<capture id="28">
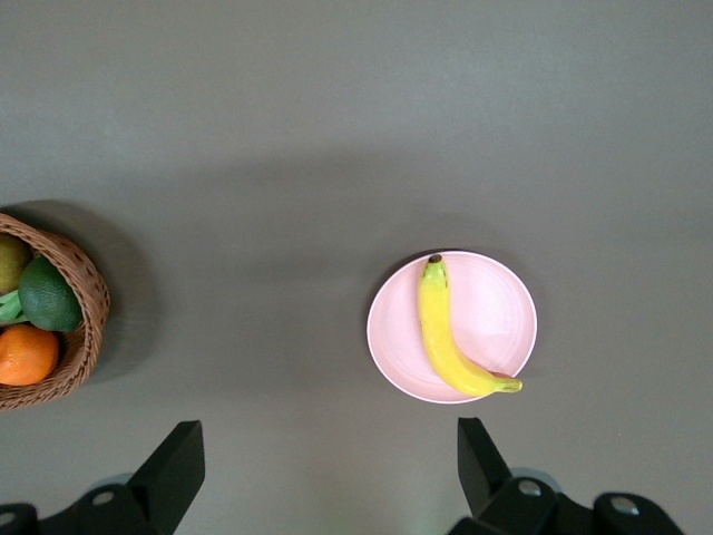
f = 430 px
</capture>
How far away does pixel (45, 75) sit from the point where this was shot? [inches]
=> Around 18.6 inches.
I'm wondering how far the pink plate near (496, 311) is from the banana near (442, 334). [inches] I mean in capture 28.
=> Around 2.9 inches.
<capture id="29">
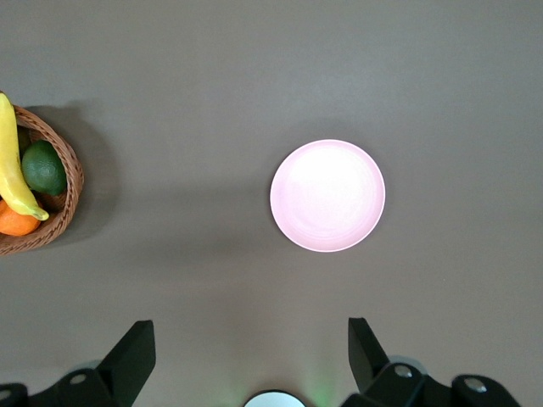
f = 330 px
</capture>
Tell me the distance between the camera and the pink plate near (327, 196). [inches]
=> Around 23.0 inches.
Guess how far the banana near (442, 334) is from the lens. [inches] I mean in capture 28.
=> Around 19.8 inches.
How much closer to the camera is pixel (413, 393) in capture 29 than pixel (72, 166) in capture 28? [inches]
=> 16.1 inches.
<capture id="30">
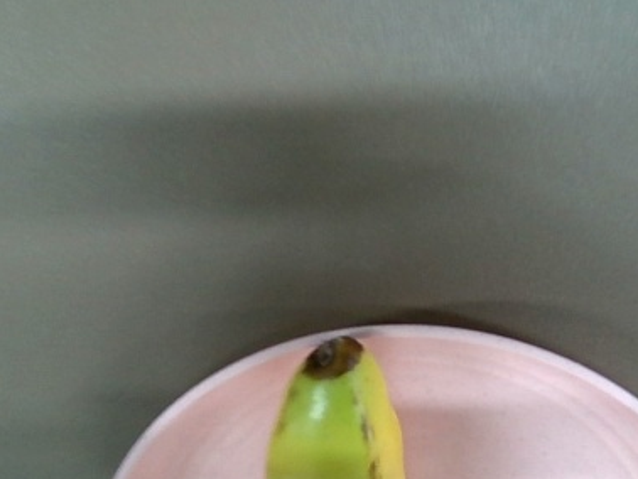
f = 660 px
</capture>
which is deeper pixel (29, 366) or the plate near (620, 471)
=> Pixel (29, 366).
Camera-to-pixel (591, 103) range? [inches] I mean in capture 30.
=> Around 6.8 inches.
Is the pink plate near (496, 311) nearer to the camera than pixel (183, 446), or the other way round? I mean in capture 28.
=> Pixel (183, 446).
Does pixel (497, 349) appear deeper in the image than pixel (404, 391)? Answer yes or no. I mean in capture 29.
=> Yes.
